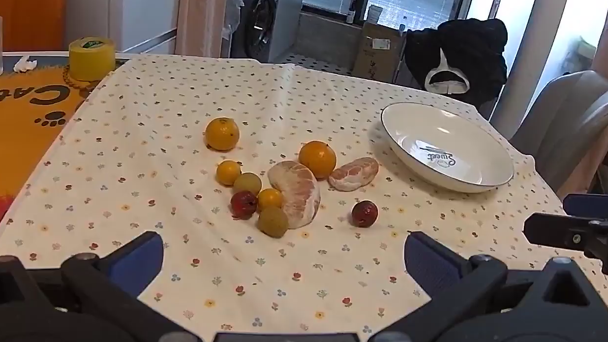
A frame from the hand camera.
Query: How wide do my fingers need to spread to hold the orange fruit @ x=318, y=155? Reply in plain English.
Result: About 1.7 inches across.
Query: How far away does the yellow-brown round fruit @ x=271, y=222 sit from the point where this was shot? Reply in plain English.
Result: Around 12.5 inches.
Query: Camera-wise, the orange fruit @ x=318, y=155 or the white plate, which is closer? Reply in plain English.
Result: The orange fruit is closer to the camera.
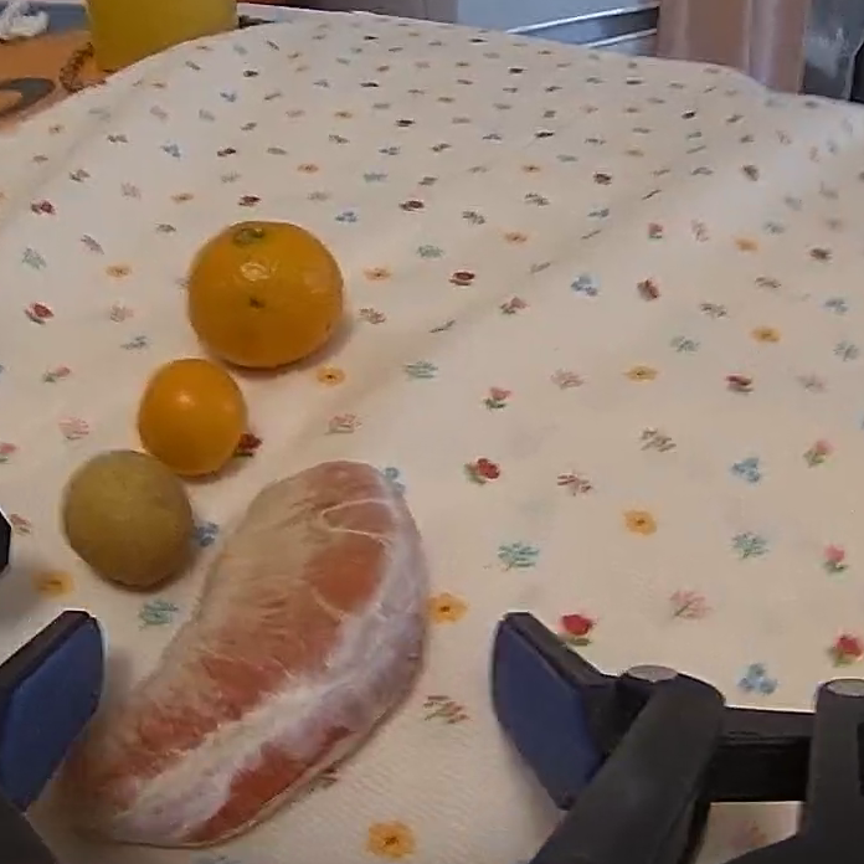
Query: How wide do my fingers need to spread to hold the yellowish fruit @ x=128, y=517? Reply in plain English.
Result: About 1.0 inches across.
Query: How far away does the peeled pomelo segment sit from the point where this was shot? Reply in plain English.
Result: Around 5.9 inches.
